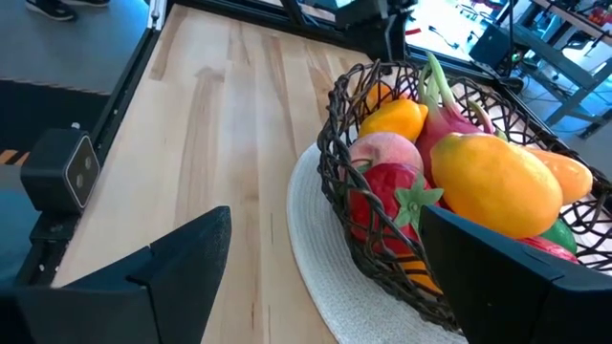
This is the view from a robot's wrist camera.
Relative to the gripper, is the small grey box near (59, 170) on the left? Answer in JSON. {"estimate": true}
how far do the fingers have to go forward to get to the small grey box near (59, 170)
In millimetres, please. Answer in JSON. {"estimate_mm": 89}
